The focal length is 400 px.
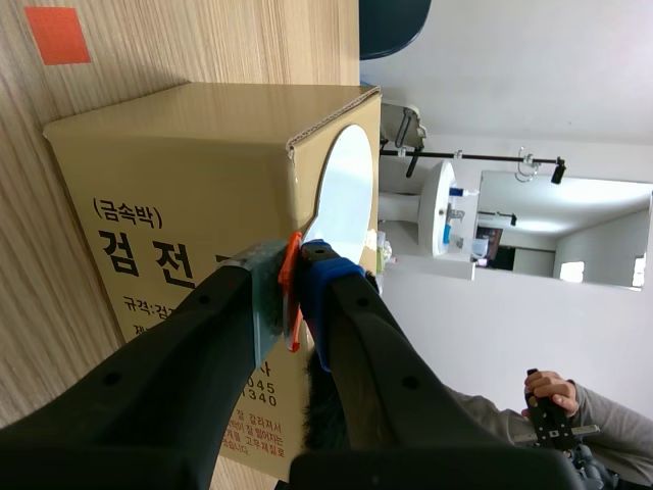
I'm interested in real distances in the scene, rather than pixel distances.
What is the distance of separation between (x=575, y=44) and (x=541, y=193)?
1.165 meters

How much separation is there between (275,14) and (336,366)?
0.922 feet

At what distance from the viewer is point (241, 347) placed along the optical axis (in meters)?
0.088

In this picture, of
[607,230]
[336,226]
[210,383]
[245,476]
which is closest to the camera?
[210,383]

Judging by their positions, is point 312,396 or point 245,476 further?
point 245,476

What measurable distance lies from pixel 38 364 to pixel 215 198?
106 mm

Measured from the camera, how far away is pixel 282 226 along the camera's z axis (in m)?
0.123

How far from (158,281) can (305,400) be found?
7.6cm

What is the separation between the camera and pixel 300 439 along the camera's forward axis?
0.172 metres

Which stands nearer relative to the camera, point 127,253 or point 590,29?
point 127,253

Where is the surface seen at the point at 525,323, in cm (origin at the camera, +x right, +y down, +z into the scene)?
(107.9, 45.1, 221.3)

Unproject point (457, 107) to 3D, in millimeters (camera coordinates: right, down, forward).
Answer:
(641, -692, 2040)

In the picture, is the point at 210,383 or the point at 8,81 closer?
the point at 210,383

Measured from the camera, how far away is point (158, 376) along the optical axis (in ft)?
0.204

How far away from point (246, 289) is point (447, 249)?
2417 mm

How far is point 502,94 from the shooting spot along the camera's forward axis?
1.842m

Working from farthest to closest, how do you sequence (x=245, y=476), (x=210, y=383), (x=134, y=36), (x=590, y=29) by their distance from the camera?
(x=590, y=29) → (x=245, y=476) → (x=134, y=36) → (x=210, y=383)

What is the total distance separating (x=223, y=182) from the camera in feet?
0.401

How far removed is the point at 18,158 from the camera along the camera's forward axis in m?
0.140

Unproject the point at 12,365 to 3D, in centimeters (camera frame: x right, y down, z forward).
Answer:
(-12.0, 4.6, 14.8)

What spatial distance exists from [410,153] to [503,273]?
940 mm

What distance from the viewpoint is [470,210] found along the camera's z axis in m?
2.372

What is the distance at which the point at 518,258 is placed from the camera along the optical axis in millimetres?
2779
